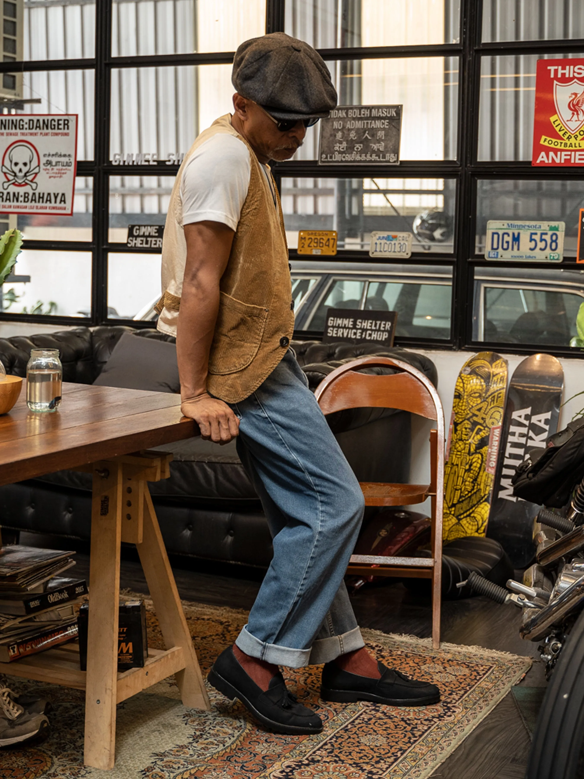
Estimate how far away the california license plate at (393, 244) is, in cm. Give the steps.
Endpoints: (370, 244), (411, 245)
Physical size ~ 19.5 cm
Apparent size = sqrt((411 - 370)**2 + (245 - 244)**2) = 41 px
Focal length ~ 930 px
Distance = focal length * physical size / apparent size = 930 * 19.5 / 41 = 442.3 cm
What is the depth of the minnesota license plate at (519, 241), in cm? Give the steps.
Endpoints: (485, 240), (563, 243)
Physical size ~ 34.7 cm
Apparent size = sqrt((563 - 485)**2 + (243 - 240)**2) = 78 px
Distance = focal length * physical size / apparent size = 930 * 34.7 / 78 = 413.7 cm
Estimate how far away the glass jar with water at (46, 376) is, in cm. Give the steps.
Endpoints: (44, 349), (44, 412)
Physical size ~ 14.1 cm
Apparent size = 412 - 349 = 63 px
Distance = focal length * physical size / apparent size = 930 * 14.1 / 63 = 208.1 cm
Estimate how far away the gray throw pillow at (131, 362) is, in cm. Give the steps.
Endpoints: (94, 381), (179, 390)
Physical size ~ 38.5 cm
Apparent size = sqrt((179 - 94)**2 + (390 - 381)**2) = 85 px
Distance = focal length * physical size / apparent size = 930 * 38.5 / 85 = 421.2 cm
